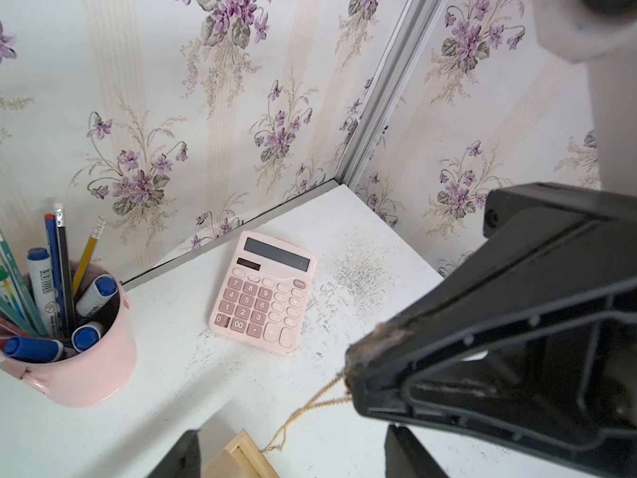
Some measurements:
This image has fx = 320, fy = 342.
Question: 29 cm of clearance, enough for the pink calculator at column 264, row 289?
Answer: Yes

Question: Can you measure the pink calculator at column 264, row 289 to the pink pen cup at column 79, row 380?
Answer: roughly 22.6 cm

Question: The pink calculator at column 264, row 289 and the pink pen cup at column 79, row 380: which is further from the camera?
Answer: The pink calculator is deeper.

